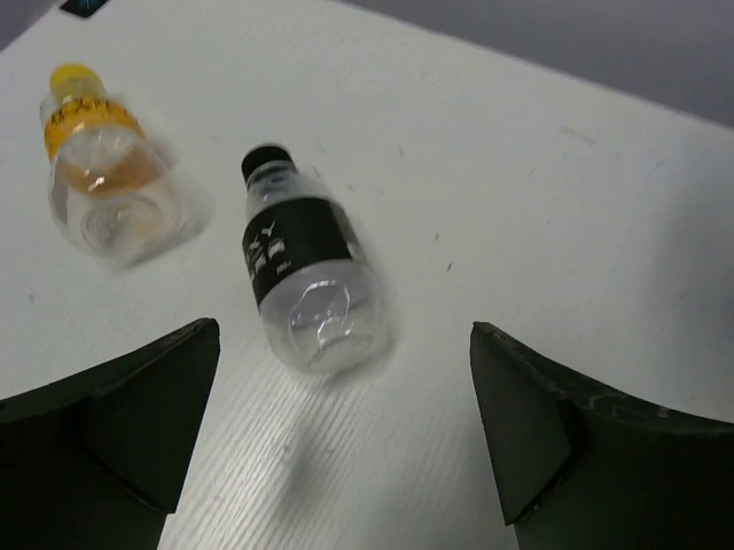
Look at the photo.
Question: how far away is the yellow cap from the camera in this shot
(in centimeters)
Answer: Around 29.0 cm.

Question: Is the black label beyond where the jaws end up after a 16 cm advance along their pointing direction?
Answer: Nope.

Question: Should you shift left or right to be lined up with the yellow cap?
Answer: Left.

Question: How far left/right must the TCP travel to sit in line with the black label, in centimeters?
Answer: Left 2.2 cm.

